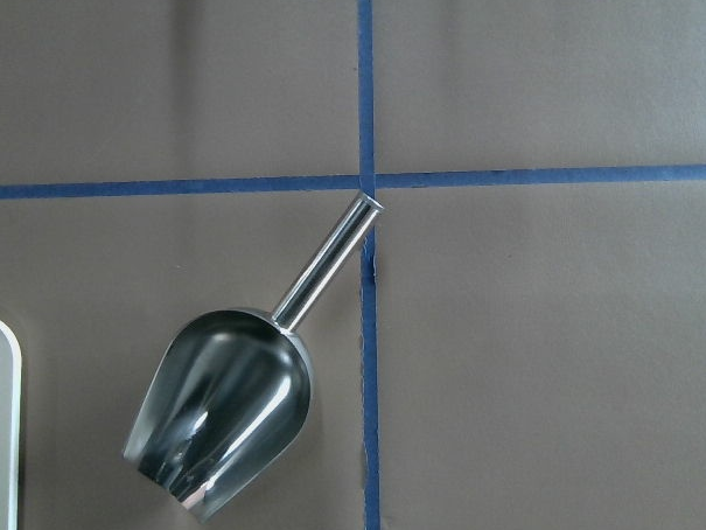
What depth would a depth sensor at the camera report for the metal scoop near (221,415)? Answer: 33.9cm
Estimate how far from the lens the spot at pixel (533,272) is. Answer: 36.5cm
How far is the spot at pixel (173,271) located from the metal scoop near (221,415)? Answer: 10.8cm
